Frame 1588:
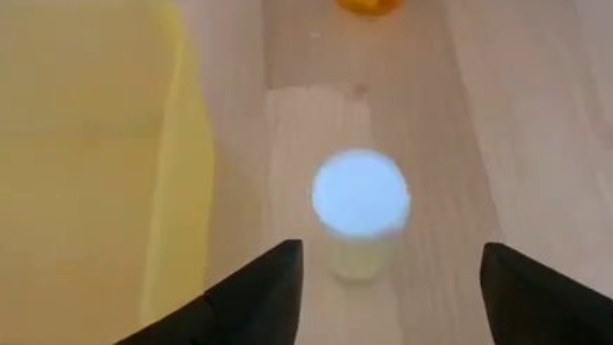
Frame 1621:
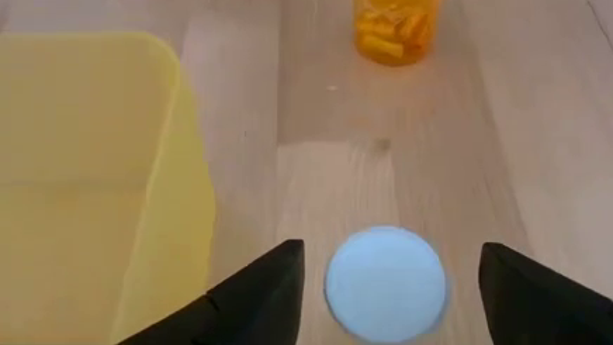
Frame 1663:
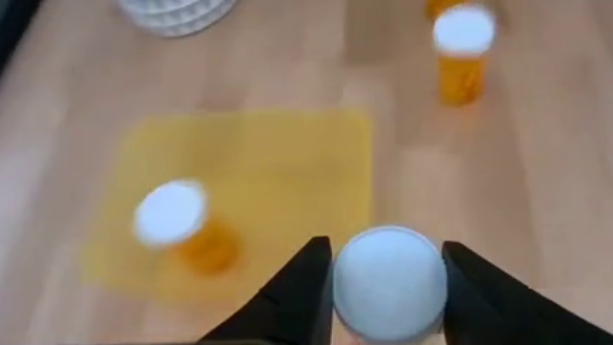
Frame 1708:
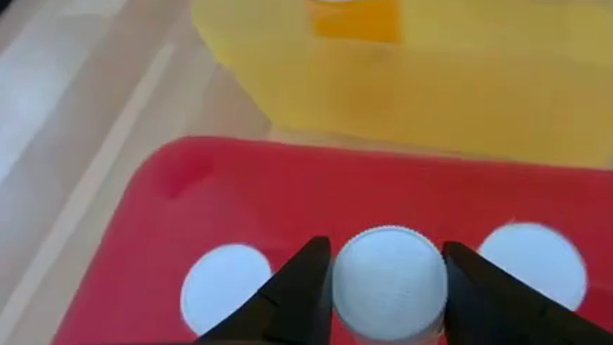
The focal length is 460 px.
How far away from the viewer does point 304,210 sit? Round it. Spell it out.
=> sixteen centimetres
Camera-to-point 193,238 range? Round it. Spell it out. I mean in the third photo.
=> twenty-nine centimetres
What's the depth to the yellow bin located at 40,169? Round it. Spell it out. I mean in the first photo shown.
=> twenty centimetres
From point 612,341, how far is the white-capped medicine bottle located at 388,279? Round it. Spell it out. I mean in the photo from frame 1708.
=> five centimetres
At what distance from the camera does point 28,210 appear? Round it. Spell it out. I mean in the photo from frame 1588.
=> twenty centimetres
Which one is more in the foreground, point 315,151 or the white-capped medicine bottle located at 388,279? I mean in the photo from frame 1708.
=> the white-capped medicine bottle located at 388,279
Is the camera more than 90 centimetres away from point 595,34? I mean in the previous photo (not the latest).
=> no
